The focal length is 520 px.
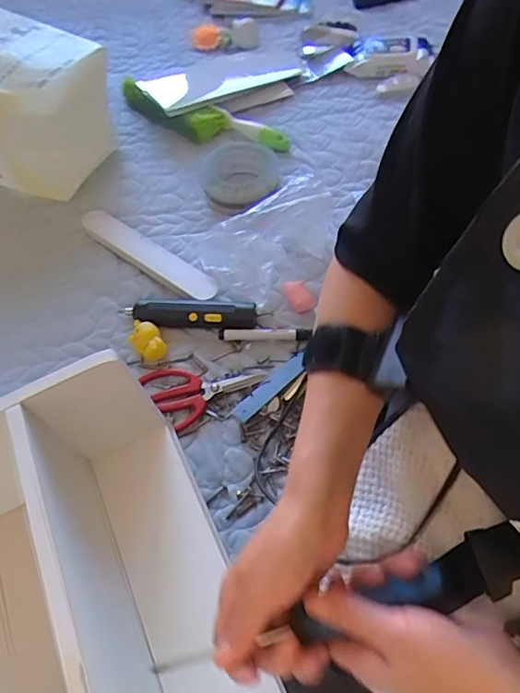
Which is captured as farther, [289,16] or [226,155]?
[289,16]

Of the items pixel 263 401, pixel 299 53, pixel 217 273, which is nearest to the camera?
pixel 263 401

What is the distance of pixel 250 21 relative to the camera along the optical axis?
1.05m

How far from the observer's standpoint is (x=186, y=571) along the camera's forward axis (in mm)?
506

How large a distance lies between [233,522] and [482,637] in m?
0.31

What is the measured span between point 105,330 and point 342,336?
41.0cm

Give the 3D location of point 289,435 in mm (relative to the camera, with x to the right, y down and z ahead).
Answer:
(33, 102, 597)

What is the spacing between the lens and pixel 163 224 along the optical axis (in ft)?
2.59

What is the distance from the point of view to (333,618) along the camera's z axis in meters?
0.32

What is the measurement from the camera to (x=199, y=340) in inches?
26.44

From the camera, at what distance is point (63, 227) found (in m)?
0.79

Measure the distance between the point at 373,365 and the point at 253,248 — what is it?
0.37 metres

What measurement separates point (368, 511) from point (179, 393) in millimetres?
296

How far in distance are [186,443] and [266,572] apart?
0.30 meters

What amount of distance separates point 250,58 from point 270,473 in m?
0.83

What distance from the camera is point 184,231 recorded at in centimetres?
78.0

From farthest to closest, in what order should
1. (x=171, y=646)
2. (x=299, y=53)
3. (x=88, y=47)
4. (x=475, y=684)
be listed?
1. (x=299, y=53)
2. (x=88, y=47)
3. (x=171, y=646)
4. (x=475, y=684)

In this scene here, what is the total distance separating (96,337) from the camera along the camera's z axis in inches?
26.64

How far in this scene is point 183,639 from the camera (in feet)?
1.58

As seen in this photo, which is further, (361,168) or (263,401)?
(361,168)

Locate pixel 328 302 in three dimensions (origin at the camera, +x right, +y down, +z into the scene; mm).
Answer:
(51, -32, 386)

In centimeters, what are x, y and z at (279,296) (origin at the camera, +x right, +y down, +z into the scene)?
(2.7, -6.7, 69.9)
